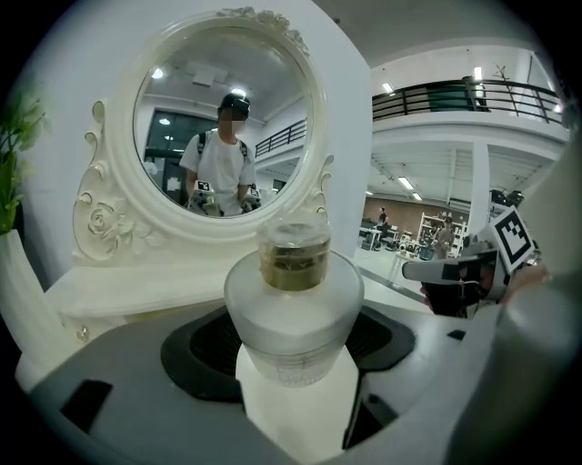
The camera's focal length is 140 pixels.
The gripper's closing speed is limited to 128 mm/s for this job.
Would pixel (x=329, y=166) be more than 100 cm from the camera in this shot? no
Checking: how far is the small bottle @ (x=293, y=318) from pixel (x=329, y=166)? 45 cm
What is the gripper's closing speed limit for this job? The closing speed limit is 128 mm/s.
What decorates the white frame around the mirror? Carved flowers and scrolls
Guess how far the small bottle @ (x=293, y=318) is from the lens. 6 cm
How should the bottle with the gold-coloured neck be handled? Grip it gently around the body and keep it upright so it doesn't slip or tip.
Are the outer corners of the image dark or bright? Dark
From where this photo was taken, how far away is pixel (x=380, y=150)? 247 cm
